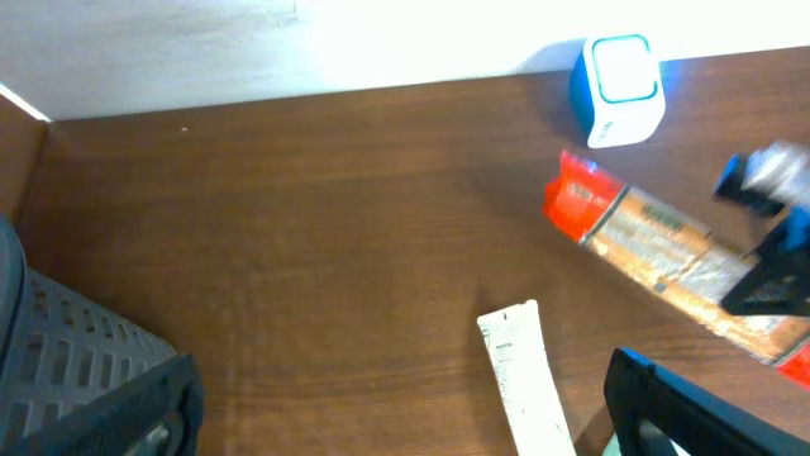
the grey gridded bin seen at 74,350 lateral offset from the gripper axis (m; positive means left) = +0.23
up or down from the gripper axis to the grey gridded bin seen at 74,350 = down
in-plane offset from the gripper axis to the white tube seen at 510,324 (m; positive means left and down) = [-0.11, +0.21]
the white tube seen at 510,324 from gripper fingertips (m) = 0.37
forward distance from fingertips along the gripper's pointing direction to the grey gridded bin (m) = 0.14
